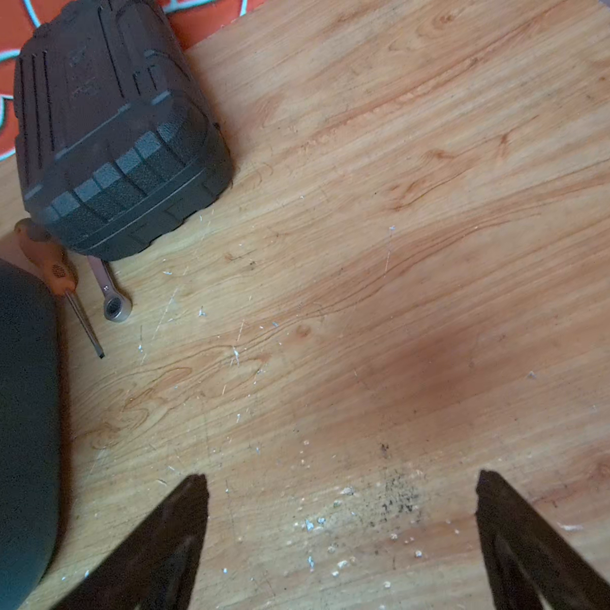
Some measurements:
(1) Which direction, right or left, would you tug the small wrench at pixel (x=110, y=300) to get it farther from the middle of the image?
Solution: left
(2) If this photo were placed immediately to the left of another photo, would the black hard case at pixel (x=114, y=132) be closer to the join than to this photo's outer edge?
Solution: no
